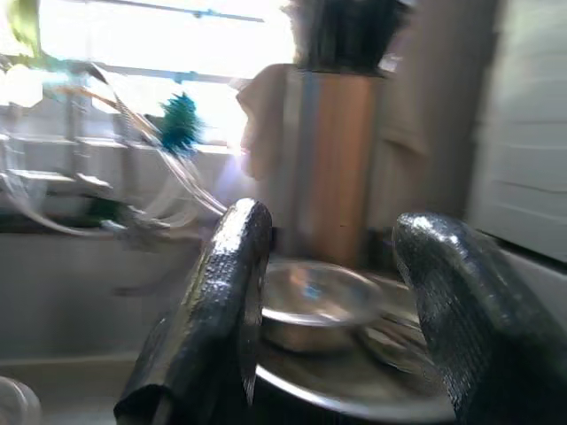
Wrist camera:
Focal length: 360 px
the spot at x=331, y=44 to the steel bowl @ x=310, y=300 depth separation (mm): 128
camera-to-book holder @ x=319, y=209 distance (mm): Book holder not found.
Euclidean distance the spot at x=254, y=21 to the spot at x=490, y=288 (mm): 677
